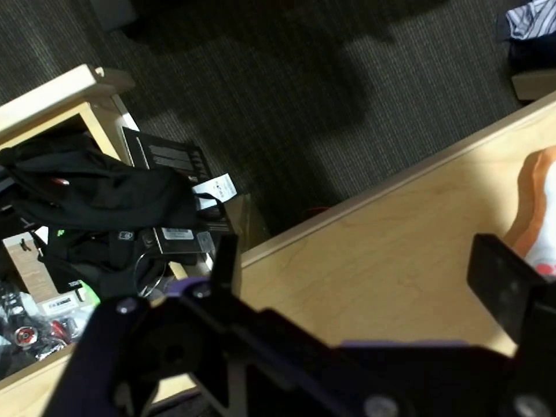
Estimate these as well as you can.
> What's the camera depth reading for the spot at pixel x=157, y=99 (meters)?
1.052 m
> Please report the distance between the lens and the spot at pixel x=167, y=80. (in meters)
1.042 m
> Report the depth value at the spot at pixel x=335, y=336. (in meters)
0.358 m
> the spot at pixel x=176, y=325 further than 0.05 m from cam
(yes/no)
yes
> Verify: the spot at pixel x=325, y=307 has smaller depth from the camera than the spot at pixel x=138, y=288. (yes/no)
yes
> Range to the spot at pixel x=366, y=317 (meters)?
0.356 m
